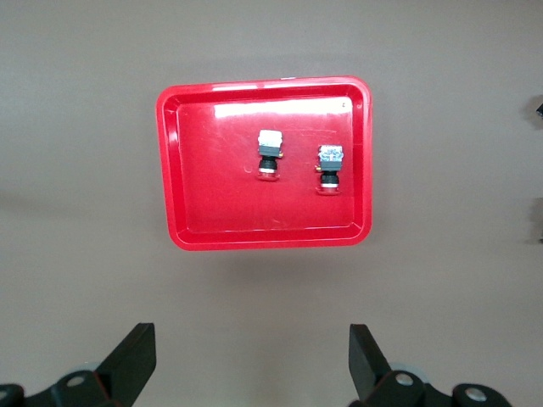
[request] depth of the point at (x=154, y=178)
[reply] 55.9 cm.
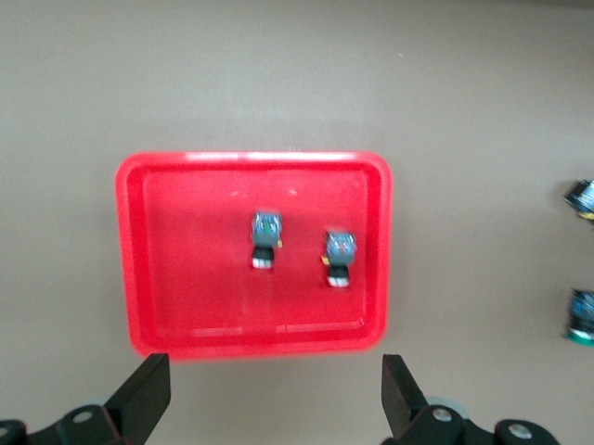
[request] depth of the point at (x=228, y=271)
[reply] 47.6 cm.
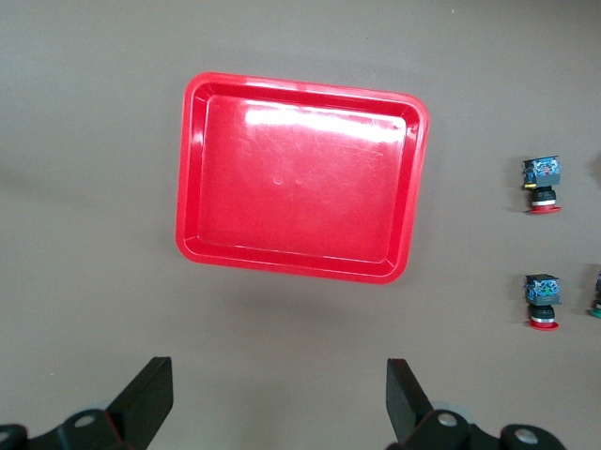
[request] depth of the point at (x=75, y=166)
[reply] 53.8 cm.
